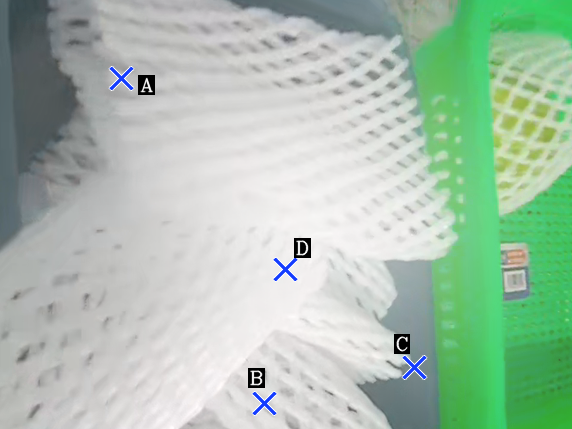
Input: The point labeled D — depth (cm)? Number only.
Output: 16.5
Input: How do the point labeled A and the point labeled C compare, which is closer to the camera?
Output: point labeled A
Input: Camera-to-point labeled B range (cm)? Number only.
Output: 17.4
